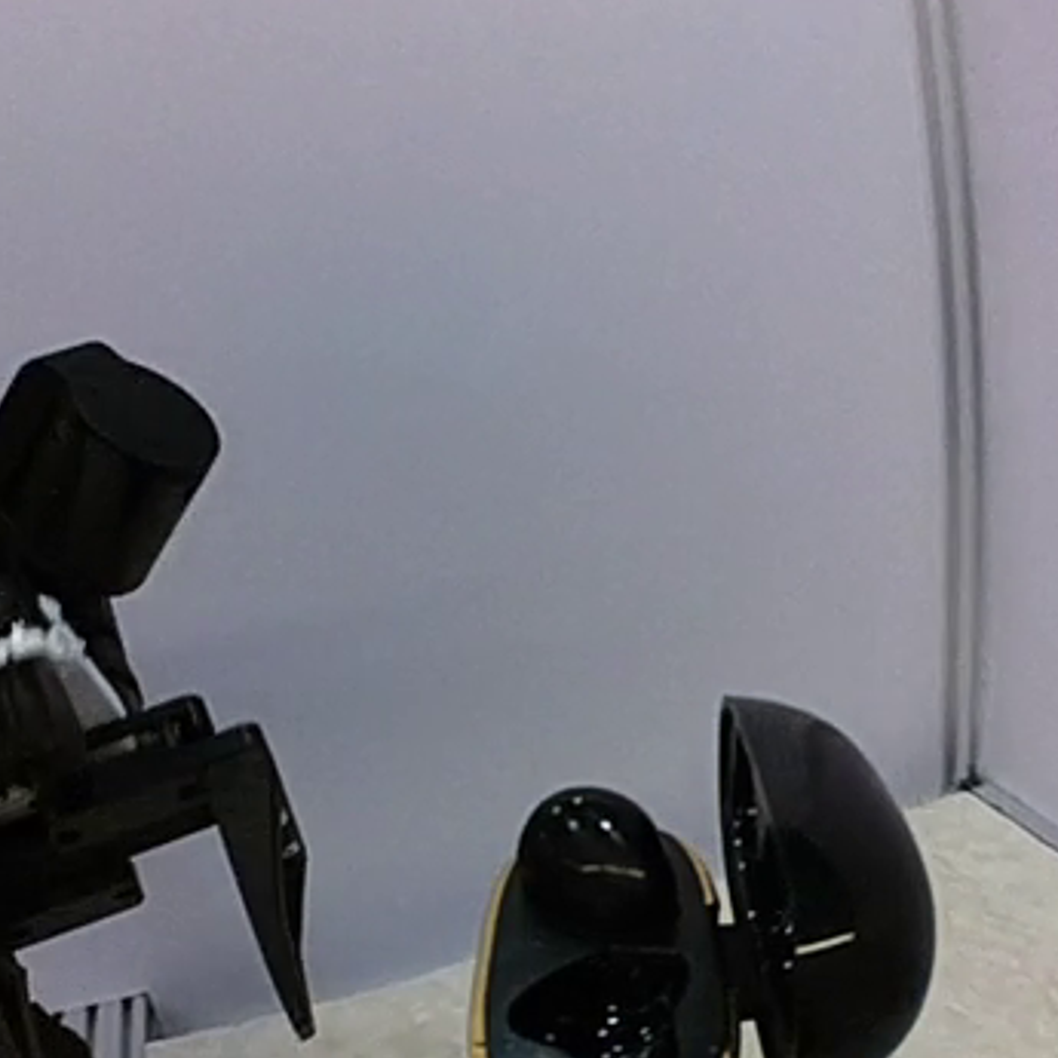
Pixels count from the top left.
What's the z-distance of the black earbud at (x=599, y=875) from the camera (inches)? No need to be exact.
4 inches
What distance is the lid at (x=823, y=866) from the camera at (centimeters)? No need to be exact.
9 centimeters
